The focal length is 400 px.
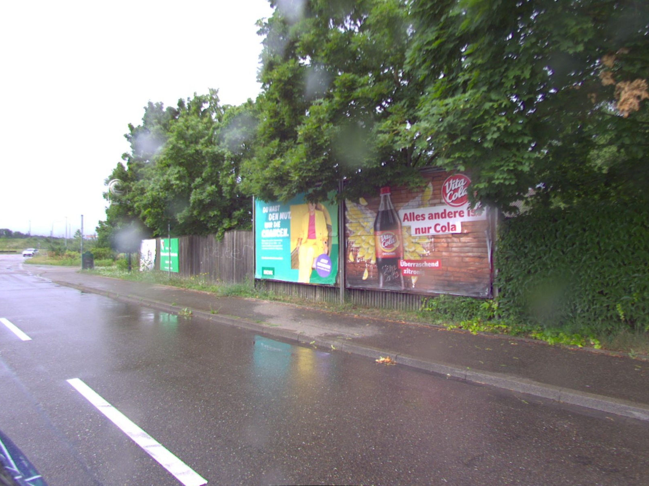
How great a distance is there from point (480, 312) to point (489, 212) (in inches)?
70.7

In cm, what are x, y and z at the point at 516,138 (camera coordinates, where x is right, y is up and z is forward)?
(221, 118, 469)

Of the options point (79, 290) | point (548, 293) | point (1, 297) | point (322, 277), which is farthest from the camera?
point (79, 290)

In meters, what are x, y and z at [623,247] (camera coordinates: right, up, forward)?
(4.40, -0.06, 6.00)

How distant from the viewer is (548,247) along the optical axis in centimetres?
673

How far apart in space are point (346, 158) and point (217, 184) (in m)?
8.40

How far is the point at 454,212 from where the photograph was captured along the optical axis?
26.0 feet

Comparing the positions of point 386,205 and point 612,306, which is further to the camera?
point 386,205

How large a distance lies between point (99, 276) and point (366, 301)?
17972mm

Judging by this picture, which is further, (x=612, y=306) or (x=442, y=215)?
(x=442, y=215)

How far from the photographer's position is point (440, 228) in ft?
26.8

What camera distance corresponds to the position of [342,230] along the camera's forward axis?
985 centimetres

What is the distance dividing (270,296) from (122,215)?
14.7 meters

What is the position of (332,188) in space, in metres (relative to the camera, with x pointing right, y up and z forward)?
(0.17, 1.07, 8.25)

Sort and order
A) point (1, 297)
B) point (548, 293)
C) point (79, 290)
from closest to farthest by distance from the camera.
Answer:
point (548, 293) < point (1, 297) < point (79, 290)

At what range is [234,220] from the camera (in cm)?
1618

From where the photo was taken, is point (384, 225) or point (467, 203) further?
point (384, 225)

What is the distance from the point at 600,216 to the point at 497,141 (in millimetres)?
3011

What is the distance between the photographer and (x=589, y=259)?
6.31 meters

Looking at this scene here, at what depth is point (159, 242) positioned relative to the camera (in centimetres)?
1991

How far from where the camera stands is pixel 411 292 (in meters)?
8.64

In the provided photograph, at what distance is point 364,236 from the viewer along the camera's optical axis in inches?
373

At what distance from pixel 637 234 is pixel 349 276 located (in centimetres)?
557
